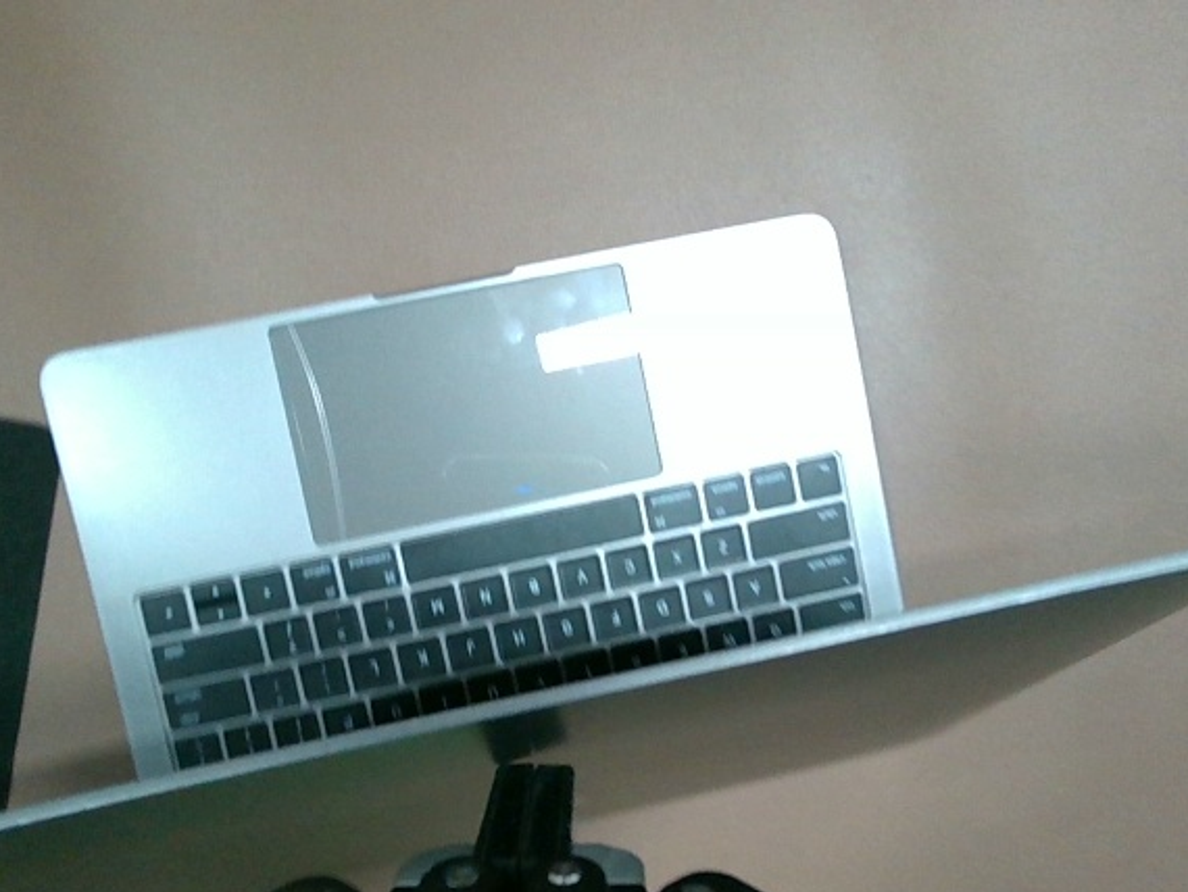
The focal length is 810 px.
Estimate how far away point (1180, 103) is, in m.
0.327
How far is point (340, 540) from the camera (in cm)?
30.4
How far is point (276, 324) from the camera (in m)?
0.301
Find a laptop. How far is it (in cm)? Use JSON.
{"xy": [378, 519], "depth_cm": 30.5}
